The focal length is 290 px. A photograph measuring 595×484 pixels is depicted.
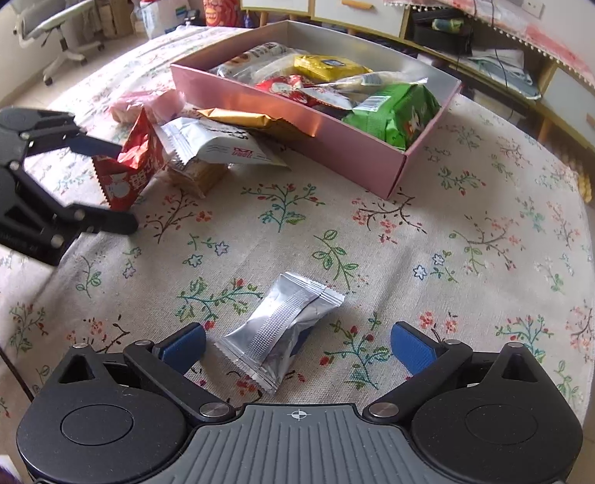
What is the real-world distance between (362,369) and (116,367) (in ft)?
0.39

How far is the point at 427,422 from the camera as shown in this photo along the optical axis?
4.7cm

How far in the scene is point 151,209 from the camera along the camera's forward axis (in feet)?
0.64

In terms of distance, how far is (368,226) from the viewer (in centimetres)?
19.0

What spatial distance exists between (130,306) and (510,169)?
36.2 cm

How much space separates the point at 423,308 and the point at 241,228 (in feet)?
0.41

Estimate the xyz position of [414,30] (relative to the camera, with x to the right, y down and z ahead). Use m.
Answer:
(0.408, -0.757, 0.758)

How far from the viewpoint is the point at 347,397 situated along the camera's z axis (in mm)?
131

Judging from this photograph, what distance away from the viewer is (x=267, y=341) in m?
0.14

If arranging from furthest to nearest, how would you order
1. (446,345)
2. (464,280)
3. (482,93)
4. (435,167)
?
1. (482,93)
2. (435,167)
3. (464,280)
4. (446,345)

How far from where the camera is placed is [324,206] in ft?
0.66

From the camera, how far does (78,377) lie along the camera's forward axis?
0.06 m

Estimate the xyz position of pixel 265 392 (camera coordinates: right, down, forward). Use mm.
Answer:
(-16, 76, 133)

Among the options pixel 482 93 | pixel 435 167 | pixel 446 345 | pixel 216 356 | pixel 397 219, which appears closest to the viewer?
pixel 446 345

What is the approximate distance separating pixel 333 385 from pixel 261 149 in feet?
0.52

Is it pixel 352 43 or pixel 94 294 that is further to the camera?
pixel 352 43

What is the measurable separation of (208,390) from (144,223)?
0.12 m

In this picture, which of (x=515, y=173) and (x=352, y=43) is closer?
(x=515, y=173)

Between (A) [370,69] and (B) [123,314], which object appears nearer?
(B) [123,314]

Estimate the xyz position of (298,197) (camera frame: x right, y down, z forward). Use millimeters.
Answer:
(1, -31, 203)

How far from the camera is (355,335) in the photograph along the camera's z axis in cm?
15.1

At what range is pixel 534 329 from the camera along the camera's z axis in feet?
0.48

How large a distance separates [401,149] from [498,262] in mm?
110
